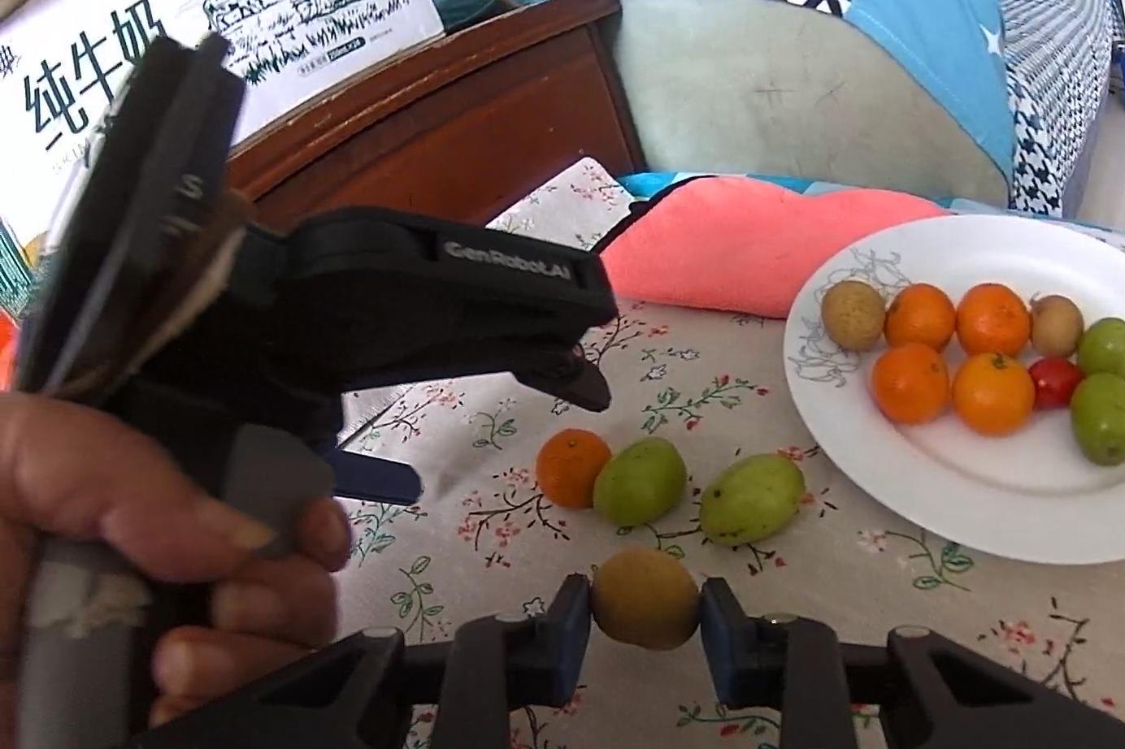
If the green fruit located at <752, 502> were nudged slightly to the right from the camera's view, would the green fruit located at <752, 502> and the red fruit located at <1054, 377> end up closer together or further apart? Answer in JSON.
Answer:
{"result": "closer together"}
Where, right or left, would the green fruit located at <752, 502> be in a top-bottom flipped copy of the picture? Answer in JSON.
Answer:
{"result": "right"}
